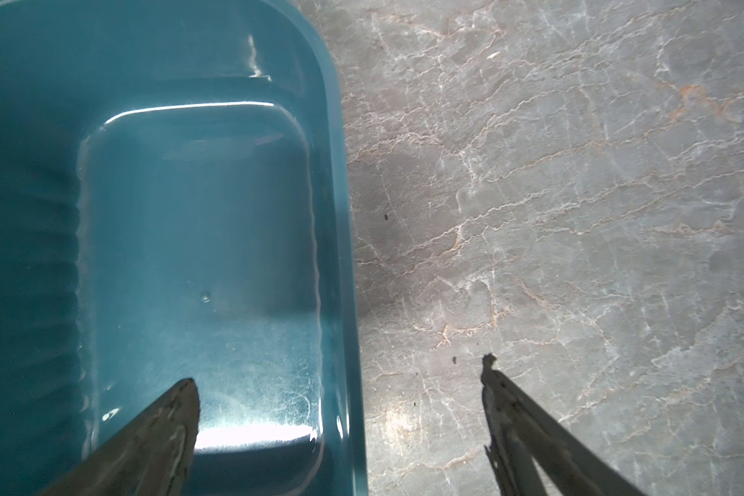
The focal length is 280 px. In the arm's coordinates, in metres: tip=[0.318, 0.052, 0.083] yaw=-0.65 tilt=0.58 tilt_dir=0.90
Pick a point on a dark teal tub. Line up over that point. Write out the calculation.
Dark teal tub: at (146, 246)
Going straight down, the gripper lands at: (338, 395)
Error right in the picture ≈ -0.114 m
Error up in the picture ≈ 0.057 m
Picture right, in the arm's axes = (cos(yaw), sin(yaw)) = (cos(-0.65), sin(-0.65)) = (0.796, -0.605)
Picture up, in the arm's axes = (-sin(yaw), cos(yaw)) = (0.605, 0.796)
Move = error right × picture right + error up × picture up = -0.114 × (0.796, -0.605) + 0.057 × (0.605, 0.796) = (-0.056, 0.114) m
New position = tip + move = (0.318, 0.052) + (-0.056, 0.114) = (0.262, 0.166) m
Length of the move = √((-0.056)² + 0.114²) = 0.127 m
Lined up already (within 0.02 m)? 0.127 ≥ 0.02, so no
